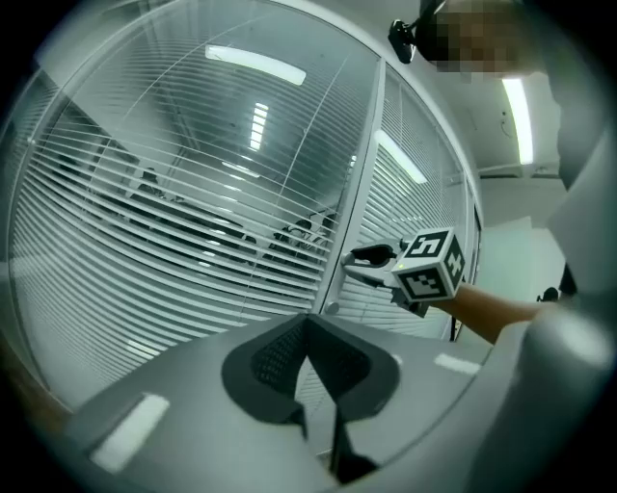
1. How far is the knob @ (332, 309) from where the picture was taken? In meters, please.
Roughly 0.316m
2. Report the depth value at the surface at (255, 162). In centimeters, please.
Roughly 25.4cm
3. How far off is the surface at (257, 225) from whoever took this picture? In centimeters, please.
Roughly 26.9cm
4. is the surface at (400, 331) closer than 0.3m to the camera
No
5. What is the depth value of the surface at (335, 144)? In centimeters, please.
Roughly 32.3cm
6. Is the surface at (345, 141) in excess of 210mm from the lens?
Yes
